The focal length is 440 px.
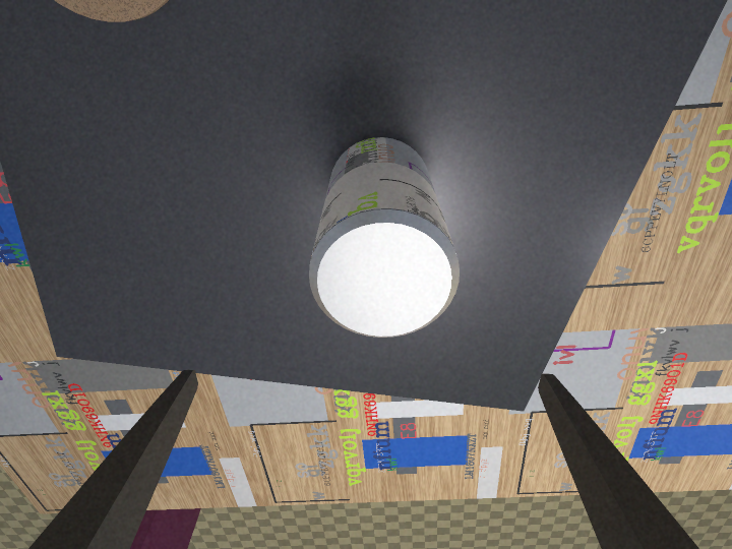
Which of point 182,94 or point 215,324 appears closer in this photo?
point 182,94

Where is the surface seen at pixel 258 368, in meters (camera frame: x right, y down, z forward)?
(-0.093, 0.082, 0.381)

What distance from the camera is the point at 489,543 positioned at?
5.786 feet

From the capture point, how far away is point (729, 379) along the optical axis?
382 mm

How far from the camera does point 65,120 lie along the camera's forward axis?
0.896 feet

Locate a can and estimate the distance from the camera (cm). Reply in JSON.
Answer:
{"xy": [382, 243], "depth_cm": 17.9}

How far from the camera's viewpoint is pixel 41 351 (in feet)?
1.226

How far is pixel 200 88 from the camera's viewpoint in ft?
0.862

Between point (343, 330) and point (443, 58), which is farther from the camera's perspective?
point (343, 330)

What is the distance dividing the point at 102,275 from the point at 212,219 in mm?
104

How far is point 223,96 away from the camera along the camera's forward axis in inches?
10.42

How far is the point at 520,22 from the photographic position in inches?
9.57

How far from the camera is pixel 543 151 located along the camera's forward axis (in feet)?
0.919

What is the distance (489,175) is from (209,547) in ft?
6.754

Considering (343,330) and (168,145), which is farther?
(343,330)

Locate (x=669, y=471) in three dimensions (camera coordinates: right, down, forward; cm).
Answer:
(31.2, 20.2, 45.0)

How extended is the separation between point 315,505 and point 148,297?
1.550 m

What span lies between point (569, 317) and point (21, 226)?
41.5 cm
